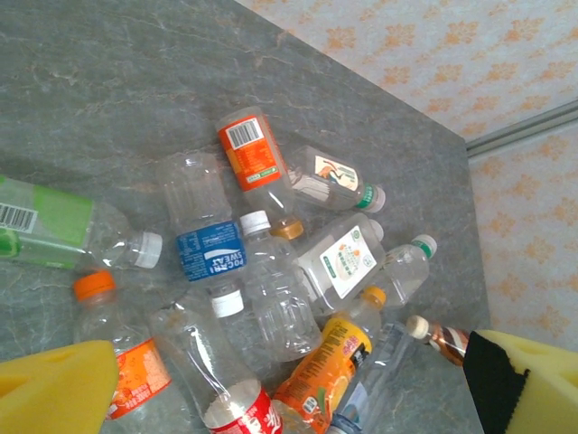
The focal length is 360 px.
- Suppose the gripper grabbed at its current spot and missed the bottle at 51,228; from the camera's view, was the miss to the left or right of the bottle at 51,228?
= right
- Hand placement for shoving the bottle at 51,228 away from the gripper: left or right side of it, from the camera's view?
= right
